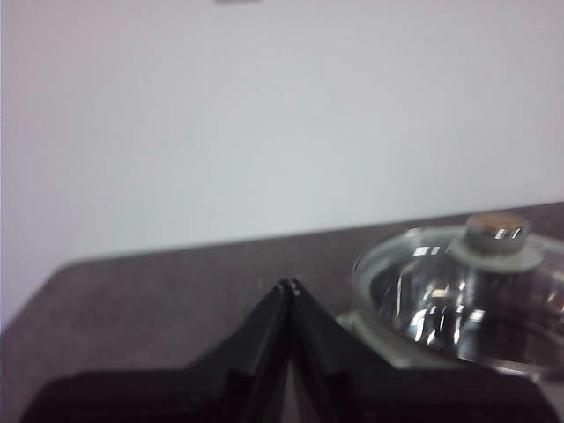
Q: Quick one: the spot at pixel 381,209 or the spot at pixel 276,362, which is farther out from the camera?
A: The spot at pixel 381,209
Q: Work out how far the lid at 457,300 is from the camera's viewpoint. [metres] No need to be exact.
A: ~0.43 m
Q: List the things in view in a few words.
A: lid, dark surface, pale wall, black gripper
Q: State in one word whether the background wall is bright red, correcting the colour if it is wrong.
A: white
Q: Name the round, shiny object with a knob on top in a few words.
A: a lid
